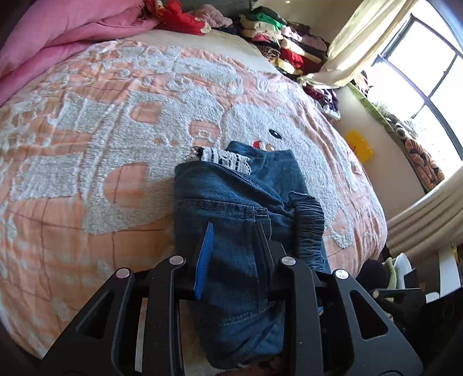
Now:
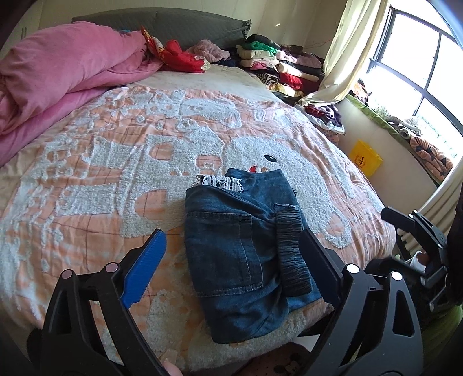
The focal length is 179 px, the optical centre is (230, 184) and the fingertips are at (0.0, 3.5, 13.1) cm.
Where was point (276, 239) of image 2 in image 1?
[295, 237]
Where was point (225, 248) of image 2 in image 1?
[234, 252]
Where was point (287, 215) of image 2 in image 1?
[308, 207]
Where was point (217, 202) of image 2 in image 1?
[221, 186]
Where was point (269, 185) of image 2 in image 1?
[279, 167]
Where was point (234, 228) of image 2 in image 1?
[247, 225]
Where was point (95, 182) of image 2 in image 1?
[58, 151]
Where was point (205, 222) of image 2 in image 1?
[205, 215]
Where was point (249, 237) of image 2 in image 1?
[266, 238]
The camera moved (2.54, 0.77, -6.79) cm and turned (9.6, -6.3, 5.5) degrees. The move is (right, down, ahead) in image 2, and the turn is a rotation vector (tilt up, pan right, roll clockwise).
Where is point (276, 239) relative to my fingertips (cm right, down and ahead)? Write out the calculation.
In image 1: (295, 237)
Lens distortion: small
Corrected for the turn = (295, 237) rotated by (-9.6, 6.3, -5.5) degrees = (331, 267)
Parallax in x = 331 - 276 = 55 px
Pixels from centre = 331 - 230 = 101 px
Depth = (focal length * move right - pixels from centre * move ahead) / parallax = (179 * 2.54 - 101 * (-6.79)) / 55 = (454.66 - (-685.79)) / 55 = 1140.45 / 55 = 20.7 cm
Right of the camera: about 5.6 cm
Down from the camera: about 6.8 cm
From the fingertips = (right, down, depth) - fingertips = (5.6, 6.8, 20.7) - (0.0, 3.5, 13.1) = (5.6, 3.3, 7.6) cm
Between the fingers? no
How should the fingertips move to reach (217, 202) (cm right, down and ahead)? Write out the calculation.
In image 1: (221, 186)
Lens distortion: small
Corrected for the turn = (221, 186) rotated by (-9.6, 6.3, -5.5) degrees = (242, 216)
Parallax in x = 242 - 217 = 25 px
Pixels from centre = 242 - 230 = 12 px
Depth = (focal length * move right - pixels from centre * move ahead) / parallax = (179 * 2.54 - 12 * (-6.79)) / 25 = (454.66 - (-81.48)) / 25 = 536.14 / 25 = 21.4 cm
Right of the camera = (x - centre x) * depth / focal length = (217 - 230) * 21.4 / 179 = -1.6 cm
Down from the camera = (y - centre y) * depth / focal length = (202 - 184) * 21.4 / 179 = 2.2 cm
From the fingertips = (right, down, depth) - fingertips = (-1.6, 2.2, 21.4) - (0.0, 3.5, 13.1) = (-1.6, -1.3, 8.3) cm
Between the fingers? no
